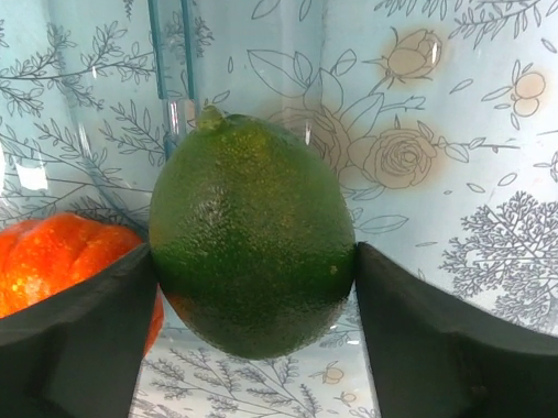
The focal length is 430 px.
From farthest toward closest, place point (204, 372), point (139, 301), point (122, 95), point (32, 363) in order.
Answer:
point (204, 372), point (122, 95), point (139, 301), point (32, 363)

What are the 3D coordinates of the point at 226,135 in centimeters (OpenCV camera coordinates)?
(-1.5, -2.1, 12.3)

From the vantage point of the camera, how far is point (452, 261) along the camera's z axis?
197 millimetres

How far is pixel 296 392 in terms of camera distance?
0.245m

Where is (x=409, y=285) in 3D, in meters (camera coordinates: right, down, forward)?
(0.031, 0.018, 0.105)

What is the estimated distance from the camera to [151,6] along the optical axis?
15.2cm

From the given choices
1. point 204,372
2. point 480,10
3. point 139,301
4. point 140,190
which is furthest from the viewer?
point 204,372

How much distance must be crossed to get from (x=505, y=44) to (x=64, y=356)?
0.163 m

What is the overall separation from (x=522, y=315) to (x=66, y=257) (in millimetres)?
203

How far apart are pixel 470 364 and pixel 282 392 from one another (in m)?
0.198

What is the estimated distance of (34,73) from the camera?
165mm

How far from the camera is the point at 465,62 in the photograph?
0.511ft

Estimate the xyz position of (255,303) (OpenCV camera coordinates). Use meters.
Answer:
(-0.007, 0.027, 0.124)

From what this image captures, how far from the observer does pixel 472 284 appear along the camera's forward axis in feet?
0.662

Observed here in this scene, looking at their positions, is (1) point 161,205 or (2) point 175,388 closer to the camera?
(1) point 161,205

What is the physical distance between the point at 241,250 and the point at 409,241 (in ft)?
0.326

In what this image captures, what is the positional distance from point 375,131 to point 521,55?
5.6 cm

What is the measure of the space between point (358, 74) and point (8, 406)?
0.471 feet

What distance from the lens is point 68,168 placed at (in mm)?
185

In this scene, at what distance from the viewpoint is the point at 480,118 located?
0.165 metres

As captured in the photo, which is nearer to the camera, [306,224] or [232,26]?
[306,224]

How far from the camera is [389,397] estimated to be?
107 mm

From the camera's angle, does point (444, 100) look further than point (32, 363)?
Yes
